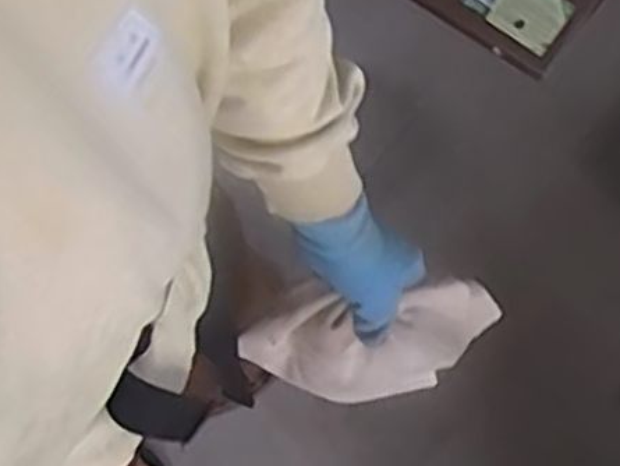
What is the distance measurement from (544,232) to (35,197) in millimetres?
1411

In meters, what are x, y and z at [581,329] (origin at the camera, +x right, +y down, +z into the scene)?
(0.466, 0.167, 1.563)

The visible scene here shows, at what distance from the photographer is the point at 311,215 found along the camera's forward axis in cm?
60.0

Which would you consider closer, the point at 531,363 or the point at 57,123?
the point at 57,123

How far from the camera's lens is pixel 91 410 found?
1.335ft

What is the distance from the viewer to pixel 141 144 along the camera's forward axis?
0.319 m

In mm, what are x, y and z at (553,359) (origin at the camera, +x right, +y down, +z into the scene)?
(416, 216, 1552)

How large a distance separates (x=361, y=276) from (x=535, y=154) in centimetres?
109.3

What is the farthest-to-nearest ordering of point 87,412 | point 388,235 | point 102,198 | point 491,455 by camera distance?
point 491,455 → point 388,235 → point 87,412 → point 102,198

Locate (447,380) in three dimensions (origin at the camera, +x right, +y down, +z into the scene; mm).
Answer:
(235, 251, 1540)

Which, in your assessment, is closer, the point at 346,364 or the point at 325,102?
the point at 325,102

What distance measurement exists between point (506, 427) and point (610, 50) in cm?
73.2

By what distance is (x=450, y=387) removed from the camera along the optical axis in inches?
60.62

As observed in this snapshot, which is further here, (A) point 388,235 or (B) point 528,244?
(B) point 528,244

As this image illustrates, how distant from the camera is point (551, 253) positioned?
62.82 inches

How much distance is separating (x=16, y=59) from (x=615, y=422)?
143.8 centimetres

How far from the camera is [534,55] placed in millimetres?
909

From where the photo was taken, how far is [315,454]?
59.55 inches

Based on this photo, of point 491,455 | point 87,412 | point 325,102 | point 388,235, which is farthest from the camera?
point 491,455

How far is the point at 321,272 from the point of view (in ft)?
2.100

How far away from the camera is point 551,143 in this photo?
164.6cm

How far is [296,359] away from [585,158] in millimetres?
1097

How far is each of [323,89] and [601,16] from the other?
133.7 centimetres
